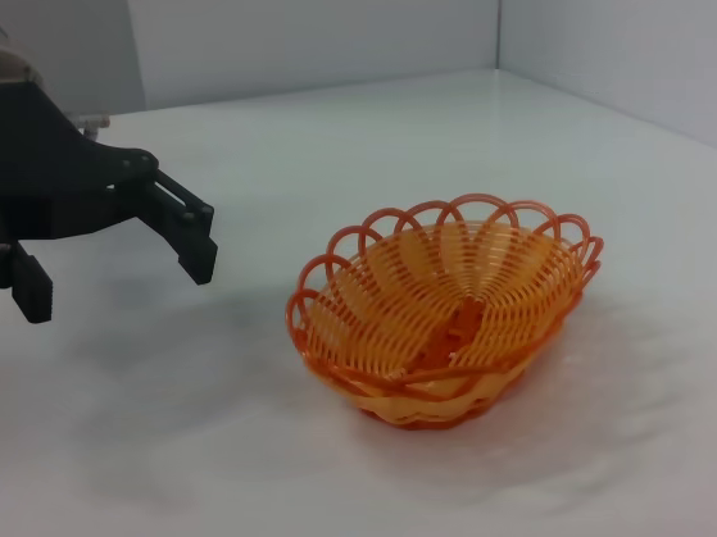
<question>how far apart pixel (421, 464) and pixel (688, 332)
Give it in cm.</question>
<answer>approximately 16 cm</answer>
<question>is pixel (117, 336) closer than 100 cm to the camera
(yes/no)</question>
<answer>yes</answer>
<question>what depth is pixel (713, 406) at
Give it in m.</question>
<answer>approximately 0.32 m</answer>
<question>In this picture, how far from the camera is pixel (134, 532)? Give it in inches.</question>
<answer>approximately 11 in</answer>
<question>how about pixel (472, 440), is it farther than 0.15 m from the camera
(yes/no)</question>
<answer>yes</answer>
